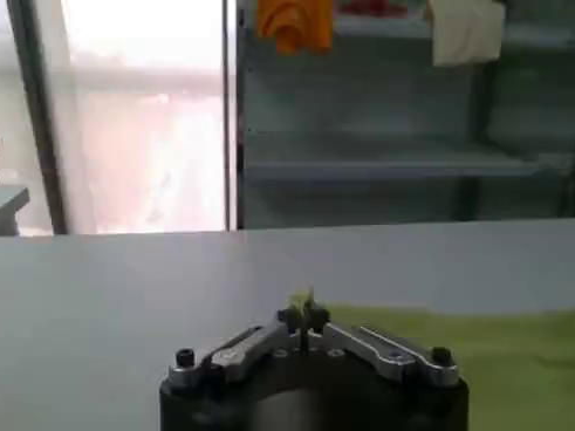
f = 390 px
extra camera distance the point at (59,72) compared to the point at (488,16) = 0.4 meters
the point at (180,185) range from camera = 1.6 meters
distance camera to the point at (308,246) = 0.5 meters
